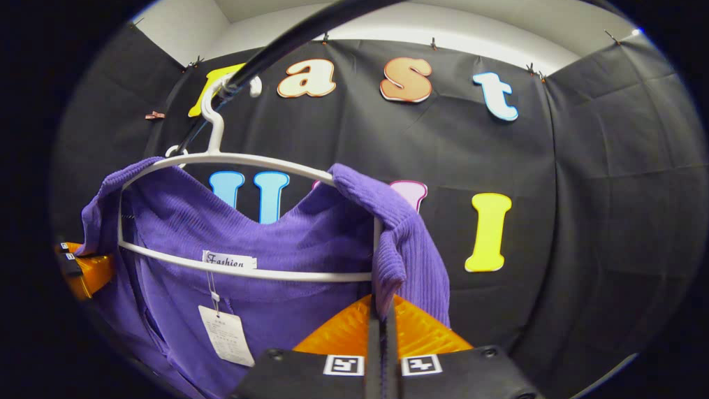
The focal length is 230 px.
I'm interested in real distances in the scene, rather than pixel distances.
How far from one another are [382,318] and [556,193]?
0.979m

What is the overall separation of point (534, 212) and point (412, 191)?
0.503 m

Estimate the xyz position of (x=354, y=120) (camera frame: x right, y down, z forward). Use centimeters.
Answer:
(-0.5, -29.4, 69.5)

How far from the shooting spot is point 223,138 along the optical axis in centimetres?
71.0

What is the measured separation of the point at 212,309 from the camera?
0.157 m

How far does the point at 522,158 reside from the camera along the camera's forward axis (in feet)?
2.172

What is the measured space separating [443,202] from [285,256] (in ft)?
1.914

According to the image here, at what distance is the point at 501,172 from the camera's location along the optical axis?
659 millimetres

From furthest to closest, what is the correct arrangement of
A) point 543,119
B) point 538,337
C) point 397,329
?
1. point 543,119
2. point 538,337
3. point 397,329

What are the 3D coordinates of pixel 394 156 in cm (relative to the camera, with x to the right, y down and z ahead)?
(12.2, -15.0, 67.5)

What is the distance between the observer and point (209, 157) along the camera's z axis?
0.146 m

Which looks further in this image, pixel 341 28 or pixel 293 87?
pixel 341 28

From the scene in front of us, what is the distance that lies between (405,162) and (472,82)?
51.6 centimetres

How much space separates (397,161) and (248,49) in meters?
0.996

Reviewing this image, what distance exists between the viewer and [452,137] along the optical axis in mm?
678

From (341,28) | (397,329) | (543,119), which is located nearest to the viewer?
(397,329)

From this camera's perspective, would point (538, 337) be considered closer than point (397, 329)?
No

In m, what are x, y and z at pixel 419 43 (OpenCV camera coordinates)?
(0.274, -0.821, 0.768)

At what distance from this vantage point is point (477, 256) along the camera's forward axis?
63.2cm

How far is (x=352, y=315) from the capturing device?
0.111 meters

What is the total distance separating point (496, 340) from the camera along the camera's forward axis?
585mm

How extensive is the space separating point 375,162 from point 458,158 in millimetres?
278

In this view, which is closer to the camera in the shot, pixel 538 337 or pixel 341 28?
pixel 538 337
